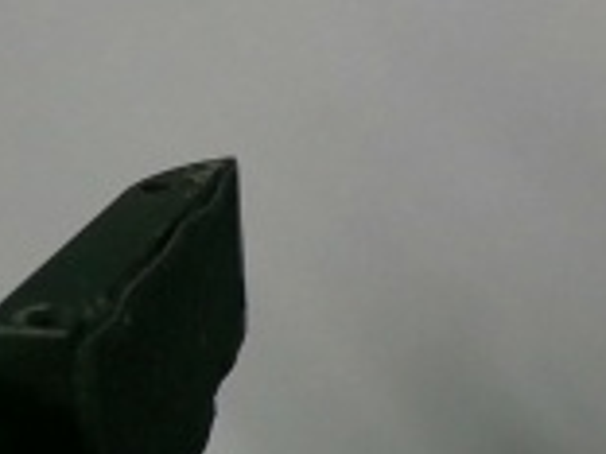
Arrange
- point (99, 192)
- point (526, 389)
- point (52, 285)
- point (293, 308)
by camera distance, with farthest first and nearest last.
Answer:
point (99, 192)
point (293, 308)
point (526, 389)
point (52, 285)

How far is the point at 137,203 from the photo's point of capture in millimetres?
91

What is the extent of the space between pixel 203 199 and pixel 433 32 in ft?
0.437

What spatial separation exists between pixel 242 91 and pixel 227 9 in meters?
0.030

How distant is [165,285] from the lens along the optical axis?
8.1 centimetres

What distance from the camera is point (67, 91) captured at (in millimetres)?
228

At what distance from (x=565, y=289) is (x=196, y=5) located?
128 millimetres

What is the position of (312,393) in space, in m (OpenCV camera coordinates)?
(0.003, 0.032, 0.172)

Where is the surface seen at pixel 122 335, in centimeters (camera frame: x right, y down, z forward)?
(-1.4, 0.9, 7.5)

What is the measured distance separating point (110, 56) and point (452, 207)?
4.07 inches

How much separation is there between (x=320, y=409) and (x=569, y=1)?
0.116 m

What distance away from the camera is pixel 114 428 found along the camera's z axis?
7.4cm

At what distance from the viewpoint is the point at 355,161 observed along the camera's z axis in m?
0.195

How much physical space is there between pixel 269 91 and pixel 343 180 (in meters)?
0.034

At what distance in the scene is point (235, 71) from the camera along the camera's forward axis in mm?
218

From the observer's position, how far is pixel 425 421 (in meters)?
0.162

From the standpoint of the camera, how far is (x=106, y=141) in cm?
21.6

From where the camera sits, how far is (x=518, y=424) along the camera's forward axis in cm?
15.7

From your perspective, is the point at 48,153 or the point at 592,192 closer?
the point at 592,192

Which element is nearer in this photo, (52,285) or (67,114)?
(52,285)

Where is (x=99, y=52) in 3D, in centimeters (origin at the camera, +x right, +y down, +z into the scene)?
(-5.2, -4.6, 23.3)

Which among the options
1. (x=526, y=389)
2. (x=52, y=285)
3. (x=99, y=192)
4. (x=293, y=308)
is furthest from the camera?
(x=99, y=192)
